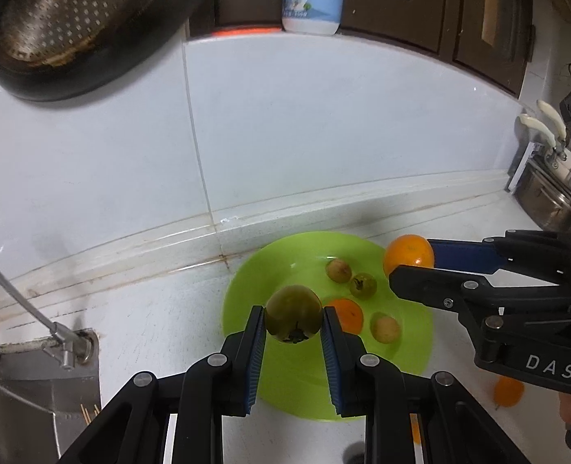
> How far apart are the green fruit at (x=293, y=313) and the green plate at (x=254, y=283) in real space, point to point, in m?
0.165m or so.
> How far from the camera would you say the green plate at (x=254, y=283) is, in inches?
Its depth is about 10.5in.
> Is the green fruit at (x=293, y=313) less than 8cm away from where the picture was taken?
No.
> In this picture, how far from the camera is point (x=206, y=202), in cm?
26.9cm, roughly.
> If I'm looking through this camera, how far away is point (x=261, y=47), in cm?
It's 17.5cm away.
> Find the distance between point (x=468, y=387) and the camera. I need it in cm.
Roughly 17.9cm.
